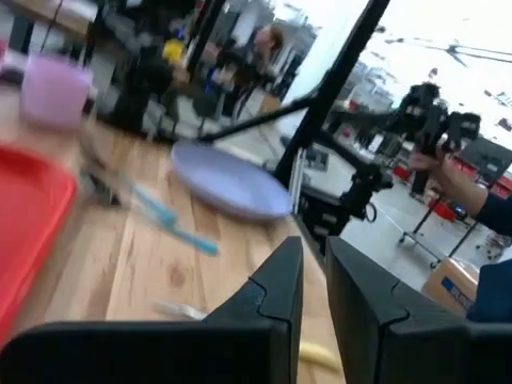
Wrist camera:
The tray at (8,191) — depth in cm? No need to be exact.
Around 37 cm.

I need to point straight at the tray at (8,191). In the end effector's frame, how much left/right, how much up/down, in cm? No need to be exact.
The in-plane displacement from the gripper axis to the tray at (8,191) amounts to 31 cm left and 7 cm down.

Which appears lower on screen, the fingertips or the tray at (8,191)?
The fingertips are lower in the picture.

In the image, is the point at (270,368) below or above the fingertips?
The point at (270,368) appears below the fingertips in the image.

